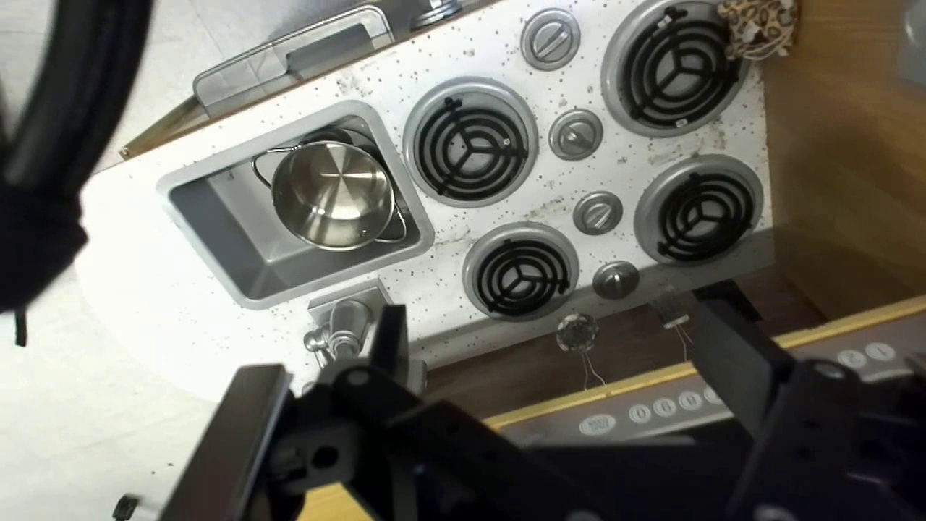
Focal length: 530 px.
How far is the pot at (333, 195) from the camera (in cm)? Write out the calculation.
True size ≈ 12.7 cm
Edge pixels: (279, 165), (387, 226)
Apparent size = √((387 − 279)² + (226 − 165)²) = 124 px
Distance = focal length × true size ÷ apparent size = 530 × 12.7 ÷ 124 = 54.3 cm
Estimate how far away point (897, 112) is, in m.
0.333
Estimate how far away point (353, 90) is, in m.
0.482
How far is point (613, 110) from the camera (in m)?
0.495
